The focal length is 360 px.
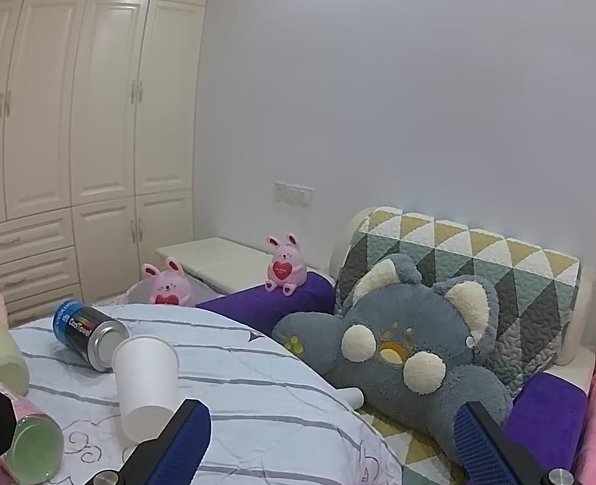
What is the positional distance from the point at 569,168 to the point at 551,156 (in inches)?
2.33

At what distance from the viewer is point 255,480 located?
23.6cm

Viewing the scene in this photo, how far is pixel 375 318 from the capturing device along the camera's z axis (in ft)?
2.74

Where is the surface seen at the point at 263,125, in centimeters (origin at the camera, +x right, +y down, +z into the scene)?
(-16.8, -56.1, 167.4)

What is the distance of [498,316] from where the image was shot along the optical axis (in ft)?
2.35

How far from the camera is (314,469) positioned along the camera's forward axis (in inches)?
9.89

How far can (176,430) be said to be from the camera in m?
0.09

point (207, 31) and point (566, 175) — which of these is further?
point (207, 31)

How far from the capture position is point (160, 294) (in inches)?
30.48

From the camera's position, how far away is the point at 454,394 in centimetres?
62.7

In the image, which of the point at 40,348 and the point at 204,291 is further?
the point at 204,291

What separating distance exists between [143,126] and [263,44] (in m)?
0.85

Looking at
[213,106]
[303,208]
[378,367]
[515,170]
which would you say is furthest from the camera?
[213,106]

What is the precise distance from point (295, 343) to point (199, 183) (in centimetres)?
158.7

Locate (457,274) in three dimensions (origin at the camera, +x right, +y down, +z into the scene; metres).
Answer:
(0.396, 0.071, 0.843)

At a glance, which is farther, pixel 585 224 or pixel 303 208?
pixel 303 208

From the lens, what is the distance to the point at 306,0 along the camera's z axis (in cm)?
137.7

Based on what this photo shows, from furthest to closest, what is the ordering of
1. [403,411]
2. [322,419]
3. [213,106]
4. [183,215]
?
[183,215]
[213,106]
[403,411]
[322,419]

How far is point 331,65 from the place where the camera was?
52.24 inches

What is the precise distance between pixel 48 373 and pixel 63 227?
5.661 ft

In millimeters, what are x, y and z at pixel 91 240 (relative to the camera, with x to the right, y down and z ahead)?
(-1192, -60, 1862)

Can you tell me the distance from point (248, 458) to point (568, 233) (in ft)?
3.08

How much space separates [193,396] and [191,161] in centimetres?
209.8
